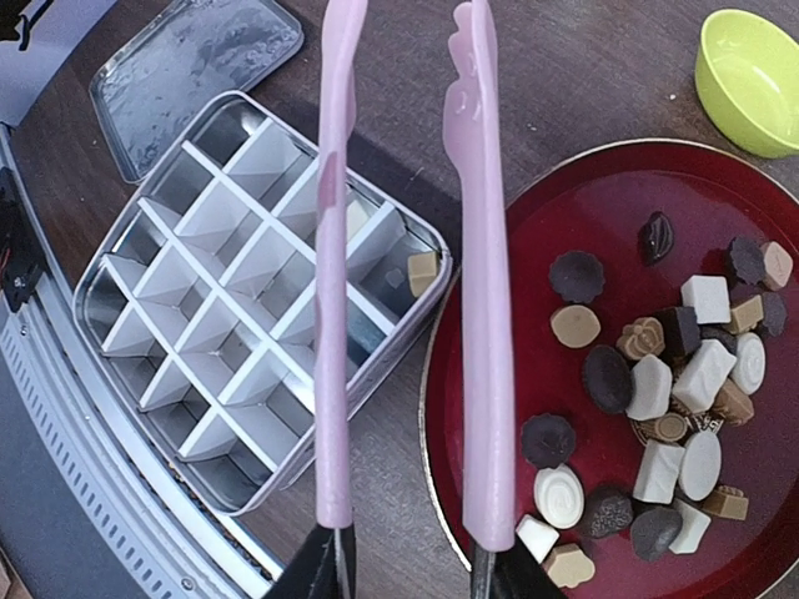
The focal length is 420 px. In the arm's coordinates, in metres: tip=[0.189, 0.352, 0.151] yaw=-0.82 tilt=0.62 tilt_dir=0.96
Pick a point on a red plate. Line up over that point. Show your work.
Red plate: at (592, 205)
Going straight down, the gripper lands at: (449, 442)
Error right in the picture ≈ 0.091 m
Error up in the picture ≈ 0.131 m
Picture right, in the arm's axes = (cos(yaw), sin(yaw)) = (cos(-0.82), sin(-0.82)) = (0.682, -0.731)
Picture up, in the arm's axes = (-sin(yaw), cos(yaw)) = (0.731, 0.682)
Move = error right × picture right + error up × picture up = 0.091 × (0.682, -0.731) + 0.131 × (0.731, 0.682) = (0.158, 0.023) m
New position = tip + move = (0.189, 0.352) + (0.158, 0.023) = (0.347, 0.375) m
Distance to move = √(0.158² + 0.023²) = 0.160 m
Lined up to begin with (within 0.02 m)? 0.160 ≥ 0.02, so no
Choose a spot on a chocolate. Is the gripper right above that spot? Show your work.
Chocolate: at (606, 371)
Going straight down, the gripper lands at: (449, 442)
Error right in the picture ≈ 0.084 m
Error up in the picture ≈ 0.035 m
Picture right, in the arm's axes = (cos(yaw), sin(yaw)) = (cos(-0.82), sin(-0.82)) = (0.682, -0.731)
Picture up, in the arm's axes = (-sin(yaw), cos(yaw)) = (0.731, 0.682)
Move = error right × picture right + error up × picture up = 0.084 × (0.682, -0.731) + 0.035 × (0.731, 0.682) = (0.083, -0.038) m
New position = tip + move = (0.189, 0.352) + (0.083, -0.038) = (0.272, 0.314) m
Distance to move = √(0.083² + (-0.038)²) = 0.091 m
Lined up (within 0.02 m)? 0.091 ≥ 0.02, so no
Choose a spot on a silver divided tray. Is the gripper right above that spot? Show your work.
Silver divided tray: at (181, 277)
Going straight down, the gripper lands at: (449, 442)
Error right in the picture ≈ -0.161 m
Error up in the picture ≈ 0.097 m
Picture right, in the arm's axes = (cos(yaw), sin(yaw)) = (cos(-0.82), sin(-0.82)) = (0.682, -0.731)
Picture up, in the arm's axes = (-sin(yaw), cos(yaw)) = (0.731, 0.682)
Move = error right × picture right + error up × picture up = -0.161 × (0.682, -0.731) + 0.097 × (0.731, 0.682) = (-0.039, 0.184) m
New position = tip + move = (0.189, 0.352) + (-0.039, 0.184) = (0.150, 0.536) m
Distance to move = √((-0.039)² + 0.184²) = 0.188 m
Lined up (within 0.02 m)? 0.188 ≥ 0.02, so no
